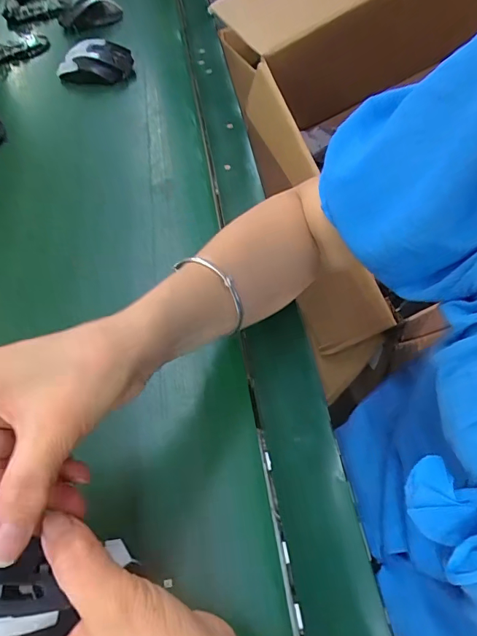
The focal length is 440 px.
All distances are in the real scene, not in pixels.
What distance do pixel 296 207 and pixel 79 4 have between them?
684mm

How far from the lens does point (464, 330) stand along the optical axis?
0.24 meters

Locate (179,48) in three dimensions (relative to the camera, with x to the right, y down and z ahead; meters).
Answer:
(-0.091, -0.418, 0.685)

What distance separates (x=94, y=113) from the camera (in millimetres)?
723

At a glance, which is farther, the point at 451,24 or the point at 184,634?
the point at 451,24

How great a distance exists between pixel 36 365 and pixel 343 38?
0.54 metres

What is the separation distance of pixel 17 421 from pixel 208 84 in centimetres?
58.0

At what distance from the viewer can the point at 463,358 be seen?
24.2 cm

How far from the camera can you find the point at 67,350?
210 mm

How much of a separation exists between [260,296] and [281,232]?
2.03 inches

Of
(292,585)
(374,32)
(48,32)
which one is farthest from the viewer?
(48,32)

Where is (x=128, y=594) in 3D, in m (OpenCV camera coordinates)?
(-0.046, 0.116, 0.186)

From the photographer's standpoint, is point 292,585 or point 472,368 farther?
point 292,585

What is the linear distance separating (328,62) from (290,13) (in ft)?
1.07

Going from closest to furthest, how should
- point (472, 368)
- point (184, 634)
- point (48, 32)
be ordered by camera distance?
1. point (184, 634)
2. point (472, 368)
3. point (48, 32)

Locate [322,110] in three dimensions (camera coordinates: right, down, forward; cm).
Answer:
(12.9, -31.9, 67.9)

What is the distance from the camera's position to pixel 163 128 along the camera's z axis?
560 millimetres

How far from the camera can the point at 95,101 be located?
69.5 centimetres

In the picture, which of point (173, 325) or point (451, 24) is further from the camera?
point (451, 24)

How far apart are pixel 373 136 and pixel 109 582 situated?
0.896 feet

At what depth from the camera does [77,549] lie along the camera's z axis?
0.618 ft

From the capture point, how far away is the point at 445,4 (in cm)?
59.0

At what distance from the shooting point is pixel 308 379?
0.35 meters
